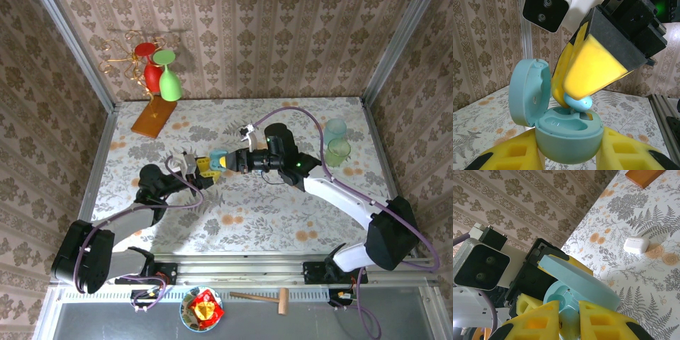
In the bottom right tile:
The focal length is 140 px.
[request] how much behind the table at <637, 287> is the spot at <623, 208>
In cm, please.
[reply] 14.6
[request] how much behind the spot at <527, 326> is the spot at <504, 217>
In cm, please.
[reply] 50.9
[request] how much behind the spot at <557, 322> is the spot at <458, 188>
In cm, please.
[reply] 41.6
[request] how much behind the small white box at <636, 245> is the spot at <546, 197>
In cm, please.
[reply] 25.8
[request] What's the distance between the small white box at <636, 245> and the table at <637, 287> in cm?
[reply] 10.2
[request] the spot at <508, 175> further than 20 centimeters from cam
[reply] yes
